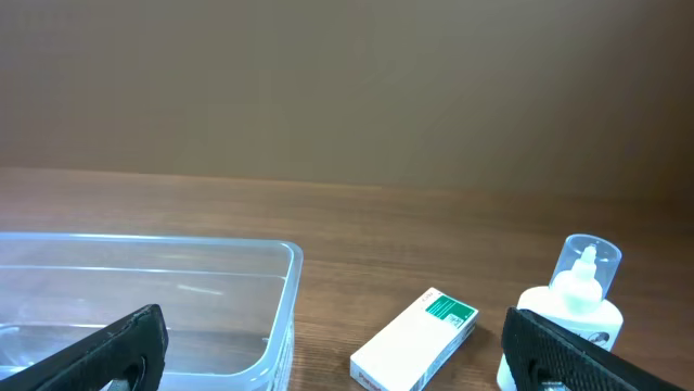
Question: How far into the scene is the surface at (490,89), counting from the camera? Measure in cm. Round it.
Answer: 55 centimetres

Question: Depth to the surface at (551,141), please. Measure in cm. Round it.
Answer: 57 centimetres

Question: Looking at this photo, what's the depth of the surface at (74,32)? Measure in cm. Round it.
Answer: 58 centimetres

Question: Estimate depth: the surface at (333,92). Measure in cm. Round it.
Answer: 58 centimetres

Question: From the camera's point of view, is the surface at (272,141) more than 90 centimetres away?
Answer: no

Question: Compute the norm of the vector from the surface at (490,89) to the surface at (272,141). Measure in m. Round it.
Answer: 0.37 metres

